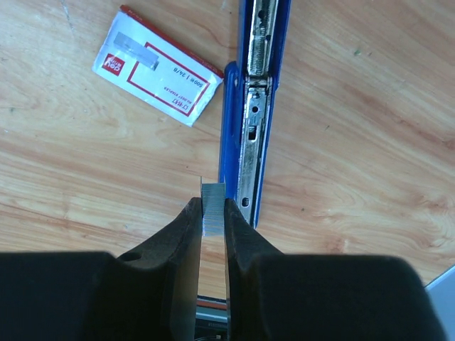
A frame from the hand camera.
**Question:** The flat white carton width?
[A] 1.7 centimeters [B] 4.0 centimeters [C] 1.1 centimeters [D] 2.6 centimeters
**Answer:** [B]

**Question:** Tell me the distance from the viewpoint to the opened stapler.
[A] 17.5 centimeters [B] 10.4 centimeters [C] 29.4 centimeters [D] 6.2 centimeters
**Answer:** [A]

**Question:** Along its longest axis, how long is the flat white carton?
[A] 3.3 centimeters [B] 6.6 centimeters [C] 1.6 centimeters
**Answer:** [B]

**Question:** Let me know the depth of the flat white carton.
[A] 29.5 centimeters [B] 16.4 centimeters [C] 53.2 centimeters
**Answer:** [B]

